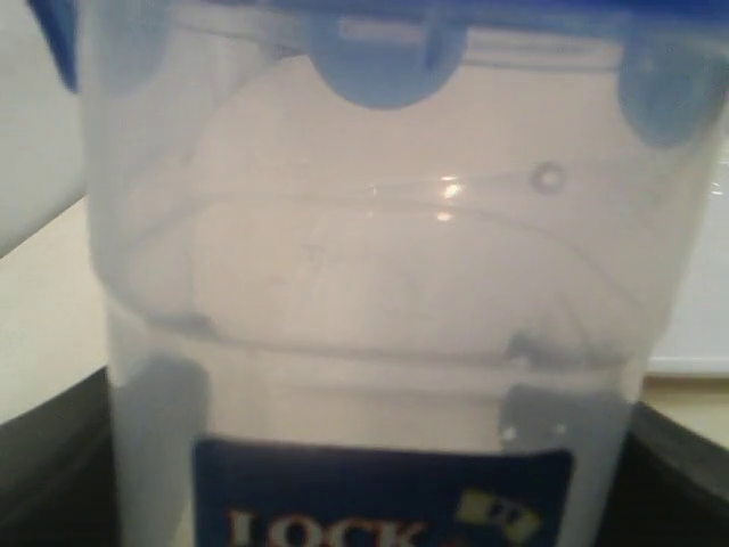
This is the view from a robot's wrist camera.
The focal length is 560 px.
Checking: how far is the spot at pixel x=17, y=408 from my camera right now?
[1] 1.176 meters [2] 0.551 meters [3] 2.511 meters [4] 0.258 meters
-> 4
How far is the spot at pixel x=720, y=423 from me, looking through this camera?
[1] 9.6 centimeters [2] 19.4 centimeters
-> 2
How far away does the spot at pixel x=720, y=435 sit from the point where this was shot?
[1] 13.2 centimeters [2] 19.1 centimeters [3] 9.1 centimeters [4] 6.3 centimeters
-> 2
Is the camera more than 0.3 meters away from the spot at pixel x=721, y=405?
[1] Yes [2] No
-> 2
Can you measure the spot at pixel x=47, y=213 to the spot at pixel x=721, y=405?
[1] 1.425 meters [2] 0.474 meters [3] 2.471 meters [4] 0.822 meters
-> 2
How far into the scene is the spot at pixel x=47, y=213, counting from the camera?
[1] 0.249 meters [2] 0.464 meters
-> 2
